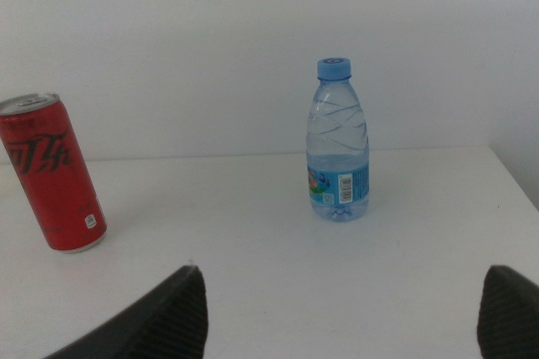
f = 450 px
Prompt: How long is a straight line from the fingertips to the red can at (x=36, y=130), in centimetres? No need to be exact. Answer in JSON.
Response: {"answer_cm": 38}

